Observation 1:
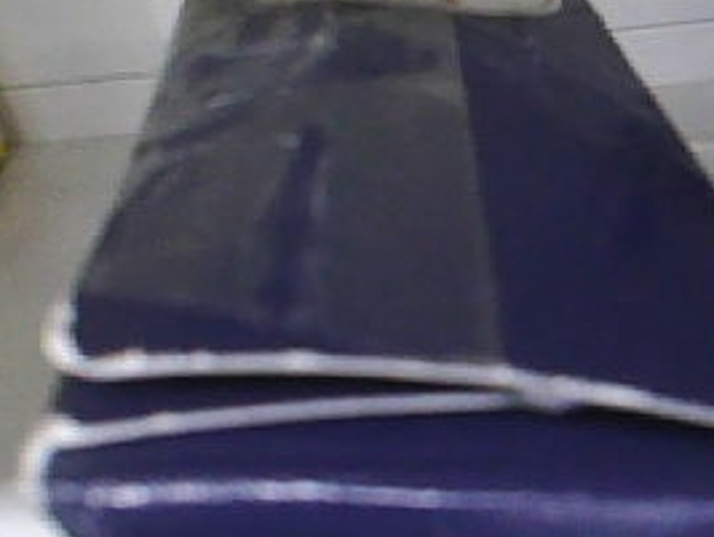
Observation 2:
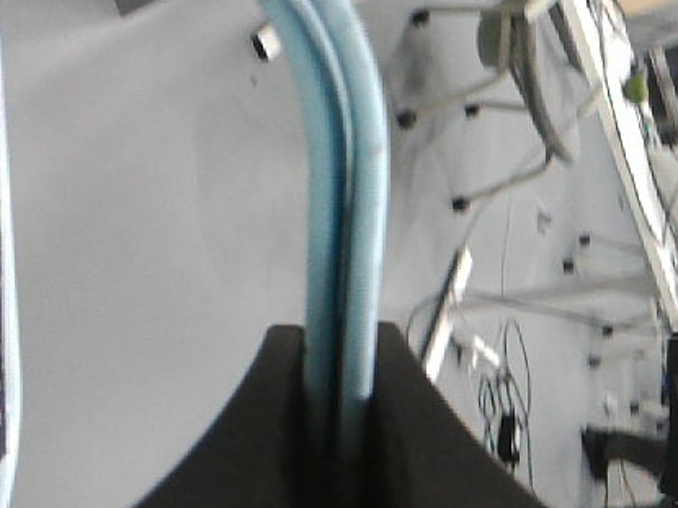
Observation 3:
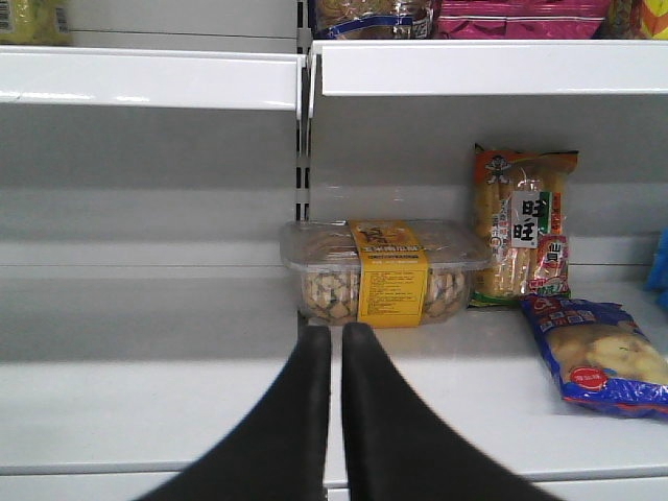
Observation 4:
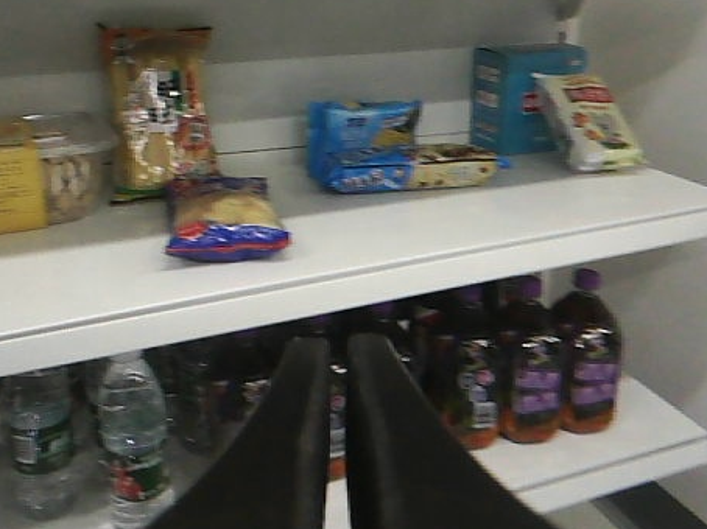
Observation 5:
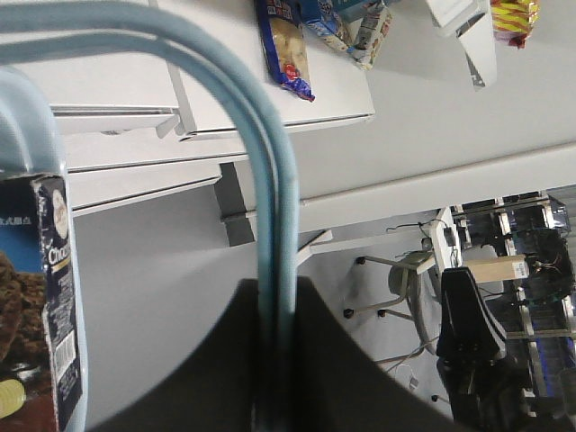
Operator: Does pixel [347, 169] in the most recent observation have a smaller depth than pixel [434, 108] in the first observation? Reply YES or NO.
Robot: NO
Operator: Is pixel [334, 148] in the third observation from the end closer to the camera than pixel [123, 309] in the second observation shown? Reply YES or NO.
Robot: YES
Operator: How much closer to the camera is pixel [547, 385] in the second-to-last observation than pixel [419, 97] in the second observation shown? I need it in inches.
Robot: 61.3 inches
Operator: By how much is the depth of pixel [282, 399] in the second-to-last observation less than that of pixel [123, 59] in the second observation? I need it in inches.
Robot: 52.4 inches
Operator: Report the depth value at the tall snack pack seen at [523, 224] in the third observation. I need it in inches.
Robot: Approximately 25.3 inches
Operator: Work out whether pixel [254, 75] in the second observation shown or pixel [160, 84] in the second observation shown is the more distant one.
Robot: Pixel [254, 75] in the second observation shown
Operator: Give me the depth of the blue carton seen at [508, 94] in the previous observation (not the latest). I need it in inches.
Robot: Approximately 41.9 inches
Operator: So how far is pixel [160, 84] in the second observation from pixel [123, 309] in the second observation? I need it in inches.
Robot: Approximately 17.4 inches
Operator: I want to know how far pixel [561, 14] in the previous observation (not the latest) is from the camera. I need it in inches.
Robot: Approximately 45.3 inches
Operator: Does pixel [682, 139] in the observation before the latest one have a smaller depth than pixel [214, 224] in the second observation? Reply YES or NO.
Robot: YES
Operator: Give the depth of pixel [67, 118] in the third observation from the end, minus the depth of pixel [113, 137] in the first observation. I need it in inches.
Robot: 8.1 inches
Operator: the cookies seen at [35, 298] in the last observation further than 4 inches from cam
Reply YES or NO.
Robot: YES
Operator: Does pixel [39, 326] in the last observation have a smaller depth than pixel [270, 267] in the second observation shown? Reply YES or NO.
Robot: YES
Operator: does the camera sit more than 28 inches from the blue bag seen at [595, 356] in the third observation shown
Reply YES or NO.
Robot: NO
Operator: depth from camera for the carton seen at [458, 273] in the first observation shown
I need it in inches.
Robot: Approximately 2.9 inches
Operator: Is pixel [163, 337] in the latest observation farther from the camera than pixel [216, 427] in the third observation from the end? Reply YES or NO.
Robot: YES
